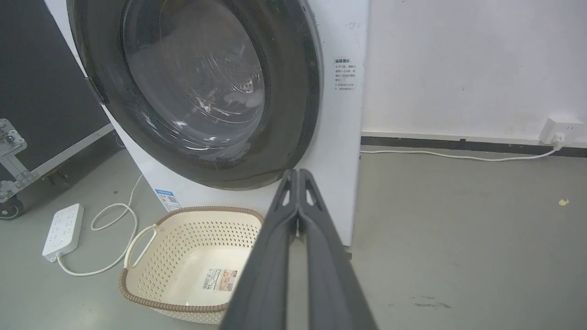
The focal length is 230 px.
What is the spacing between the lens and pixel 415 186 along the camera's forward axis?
778 millimetres

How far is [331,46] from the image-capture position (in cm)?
31.7

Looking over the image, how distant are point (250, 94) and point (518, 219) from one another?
0.819 metres

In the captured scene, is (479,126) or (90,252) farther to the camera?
(479,126)

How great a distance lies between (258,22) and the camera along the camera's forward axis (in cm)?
29.6

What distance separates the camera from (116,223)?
0.801 meters

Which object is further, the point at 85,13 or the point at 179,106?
the point at 179,106

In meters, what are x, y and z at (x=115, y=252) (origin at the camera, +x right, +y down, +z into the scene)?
(-0.560, 0.284, 0.699)

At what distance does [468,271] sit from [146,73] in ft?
2.881

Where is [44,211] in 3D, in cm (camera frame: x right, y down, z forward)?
(-105.2, 20.5, 90.6)

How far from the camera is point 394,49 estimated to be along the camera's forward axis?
2.480ft

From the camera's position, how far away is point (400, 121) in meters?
0.900

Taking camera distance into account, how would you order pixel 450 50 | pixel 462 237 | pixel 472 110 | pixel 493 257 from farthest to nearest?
pixel 472 110
pixel 450 50
pixel 462 237
pixel 493 257

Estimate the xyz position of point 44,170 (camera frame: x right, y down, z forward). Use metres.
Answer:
(-1.018, 0.027, 0.877)

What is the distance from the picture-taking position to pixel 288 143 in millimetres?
383

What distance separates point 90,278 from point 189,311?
1.546 feet

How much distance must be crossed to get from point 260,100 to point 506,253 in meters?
0.721

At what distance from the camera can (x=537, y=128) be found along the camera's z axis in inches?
30.49

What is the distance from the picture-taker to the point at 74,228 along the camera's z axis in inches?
30.26

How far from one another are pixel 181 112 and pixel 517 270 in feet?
2.934

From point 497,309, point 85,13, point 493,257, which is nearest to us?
point 85,13

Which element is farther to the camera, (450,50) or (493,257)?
(450,50)

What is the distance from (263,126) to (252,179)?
0.129 metres
